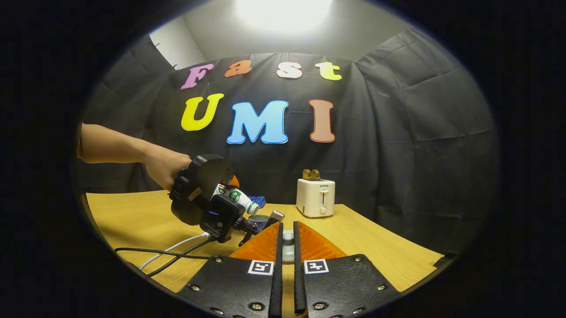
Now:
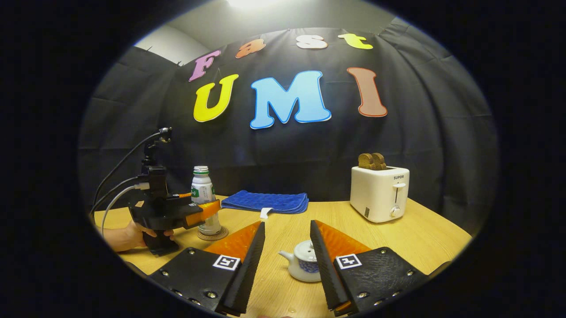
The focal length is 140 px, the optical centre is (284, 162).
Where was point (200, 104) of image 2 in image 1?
[188, 114]
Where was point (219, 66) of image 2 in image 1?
[209, 81]
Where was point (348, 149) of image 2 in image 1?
[298, 166]
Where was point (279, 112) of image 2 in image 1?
[249, 133]
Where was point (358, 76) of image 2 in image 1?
[316, 108]
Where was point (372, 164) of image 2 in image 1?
[309, 177]
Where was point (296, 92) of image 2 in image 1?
[265, 118]
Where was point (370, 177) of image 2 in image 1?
[305, 185]
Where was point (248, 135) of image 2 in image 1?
[224, 147]
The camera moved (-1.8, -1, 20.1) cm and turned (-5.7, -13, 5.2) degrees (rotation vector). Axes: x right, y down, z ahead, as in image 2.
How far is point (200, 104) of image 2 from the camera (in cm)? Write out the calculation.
Match in image 1: (188, 114)
Lens distortion: too large to triangulate
Depth by eye ≈ 69.5 cm
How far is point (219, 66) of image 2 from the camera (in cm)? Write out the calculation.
Match in image 1: (209, 81)
Lens distortion: too large to triangulate
Depth by eye ≈ 71.2 cm
